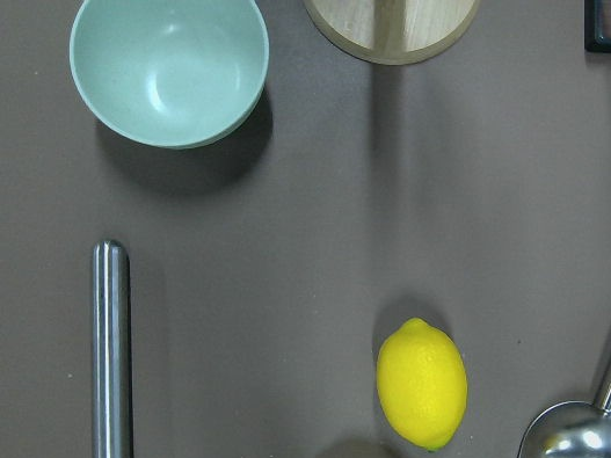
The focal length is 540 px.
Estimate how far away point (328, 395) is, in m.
0.414
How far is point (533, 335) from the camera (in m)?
0.426
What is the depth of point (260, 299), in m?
0.415
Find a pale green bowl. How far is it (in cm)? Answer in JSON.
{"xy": [171, 72], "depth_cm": 41.5}
